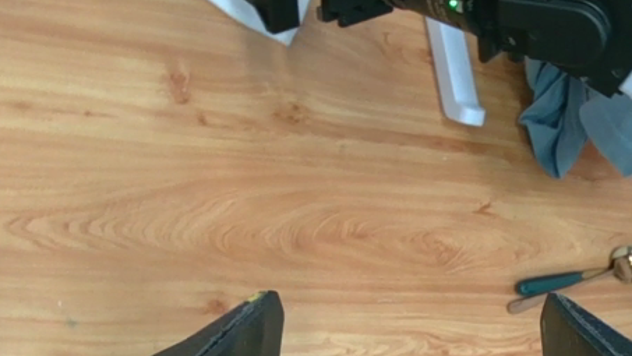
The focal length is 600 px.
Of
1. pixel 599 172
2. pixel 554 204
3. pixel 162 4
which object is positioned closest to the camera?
pixel 162 4

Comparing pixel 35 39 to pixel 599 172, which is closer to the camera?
pixel 35 39

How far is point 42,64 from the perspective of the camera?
0.445 m

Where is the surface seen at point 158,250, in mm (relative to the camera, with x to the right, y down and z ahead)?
(-104, 50, 424)

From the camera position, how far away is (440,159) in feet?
1.803

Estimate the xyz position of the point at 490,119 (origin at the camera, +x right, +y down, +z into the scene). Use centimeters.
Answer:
(17.6, -5.9, 59.4)

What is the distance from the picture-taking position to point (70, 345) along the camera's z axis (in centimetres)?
38.3

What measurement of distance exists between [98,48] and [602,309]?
1.634ft

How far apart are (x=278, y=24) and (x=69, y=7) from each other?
15.8cm

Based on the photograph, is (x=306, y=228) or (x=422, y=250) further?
(x=422, y=250)

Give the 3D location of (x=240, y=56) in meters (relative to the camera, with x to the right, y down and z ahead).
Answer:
(-0.057, -0.096, 0.509)

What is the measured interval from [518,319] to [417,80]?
0.794ft

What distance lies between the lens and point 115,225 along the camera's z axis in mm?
421

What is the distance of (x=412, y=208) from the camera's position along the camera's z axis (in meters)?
0.516

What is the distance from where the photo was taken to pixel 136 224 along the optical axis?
426 millimetres

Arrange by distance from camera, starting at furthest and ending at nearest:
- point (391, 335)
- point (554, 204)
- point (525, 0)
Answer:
point (554, 204)
point (391, 335)
point (525, 0)

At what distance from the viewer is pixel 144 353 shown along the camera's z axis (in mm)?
395

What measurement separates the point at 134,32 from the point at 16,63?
0.270 ft

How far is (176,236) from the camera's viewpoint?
432 mm

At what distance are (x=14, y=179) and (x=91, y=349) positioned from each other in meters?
0.117

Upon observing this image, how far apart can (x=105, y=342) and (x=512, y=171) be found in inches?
15.42

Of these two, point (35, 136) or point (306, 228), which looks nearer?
point (35, 136)

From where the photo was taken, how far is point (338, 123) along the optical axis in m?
0.520
